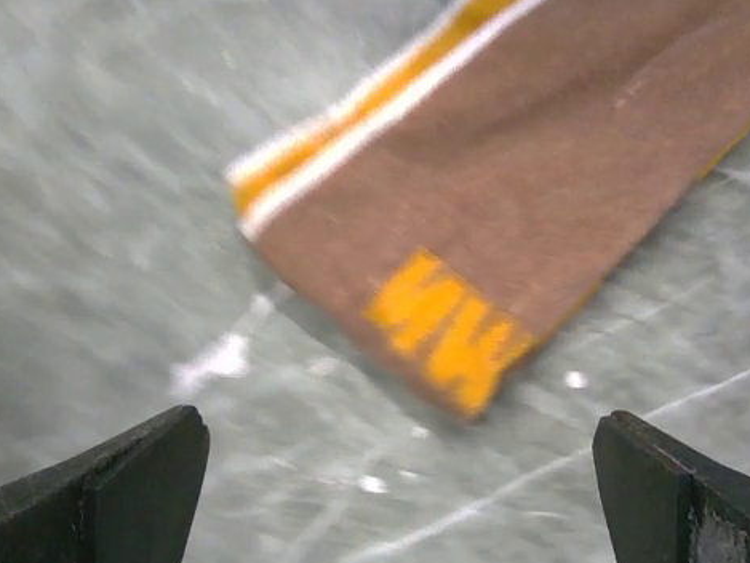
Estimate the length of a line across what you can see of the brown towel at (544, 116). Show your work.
Actual size ≈ 12.8 cm
Endpoints: (441, 19), (655, 221)
Size in pixels = √((655 − 441)² + (221 − 19)²) = 294 px
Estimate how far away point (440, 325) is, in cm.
26.6
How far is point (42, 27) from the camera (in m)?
0.312
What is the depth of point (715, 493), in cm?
9.2
